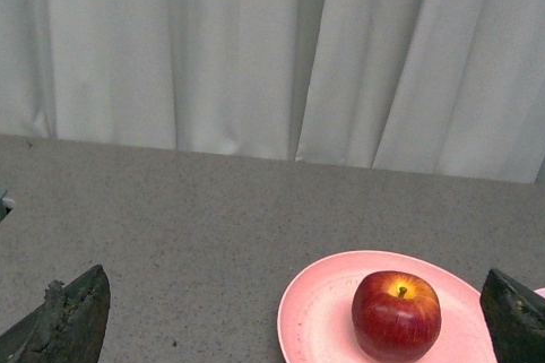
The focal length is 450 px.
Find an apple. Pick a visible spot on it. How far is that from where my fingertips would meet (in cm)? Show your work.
Where the fingertips would meet: at (295, 276), depth ≈ 10.2 cm
Apple: at (397, 307), depth ≈ 38.2 cm
Forward = object depth - fingertip depth = 38.2 - 10.2 = 28.0 cm
Right of the fingertips ≈ 11.5 cm
Down from the fingertips ≈ 7.7 cm
Total distance = sqrt(forward^2 + right^2 + down^2) = sqrt(28.0^2 + 11.5^2 + 7.7^2) = 31.2 cm
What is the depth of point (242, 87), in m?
0.691
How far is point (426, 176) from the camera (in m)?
0.732
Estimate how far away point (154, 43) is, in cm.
66.6
